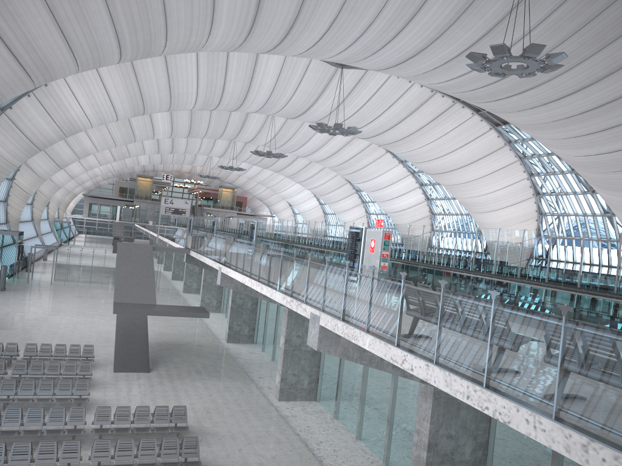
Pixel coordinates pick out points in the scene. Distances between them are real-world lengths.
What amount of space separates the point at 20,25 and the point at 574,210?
146 ft

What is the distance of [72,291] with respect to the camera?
4211cm

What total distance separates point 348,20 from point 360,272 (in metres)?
20.6

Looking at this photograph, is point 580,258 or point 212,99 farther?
point 212,99

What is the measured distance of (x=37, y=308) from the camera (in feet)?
110

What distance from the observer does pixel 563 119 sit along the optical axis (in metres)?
34.1

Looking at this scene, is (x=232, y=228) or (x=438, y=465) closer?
(x=438, y=465)

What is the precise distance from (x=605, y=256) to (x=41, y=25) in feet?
69.7

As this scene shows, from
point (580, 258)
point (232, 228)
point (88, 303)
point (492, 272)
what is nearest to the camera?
point (580, 258)

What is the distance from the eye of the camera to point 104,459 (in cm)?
1303

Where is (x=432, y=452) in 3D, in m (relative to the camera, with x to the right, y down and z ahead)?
(2.57, 4.65, 11.41)

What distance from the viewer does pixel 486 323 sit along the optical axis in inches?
232

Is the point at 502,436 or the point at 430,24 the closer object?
the point at 502,436

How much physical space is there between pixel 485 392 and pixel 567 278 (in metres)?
8.09

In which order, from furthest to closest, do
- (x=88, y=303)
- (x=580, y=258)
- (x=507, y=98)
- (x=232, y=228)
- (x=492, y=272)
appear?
(x=232, y=228) → (x=88, y=303) → (x=507, y=98) → (x=492, y=272) → (x=580, y=258)

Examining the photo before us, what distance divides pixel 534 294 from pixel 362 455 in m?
7.99

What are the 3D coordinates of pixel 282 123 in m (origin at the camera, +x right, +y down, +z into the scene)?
(-3.24, -12.31, 60.46)

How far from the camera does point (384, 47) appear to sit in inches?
1148

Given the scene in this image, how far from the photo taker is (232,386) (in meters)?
21.7

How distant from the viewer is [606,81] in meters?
30.1

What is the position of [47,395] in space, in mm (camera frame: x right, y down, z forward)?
(-8633, 5315, 17620)

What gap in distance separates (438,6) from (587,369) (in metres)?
24.5

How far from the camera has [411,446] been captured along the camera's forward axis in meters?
14.8
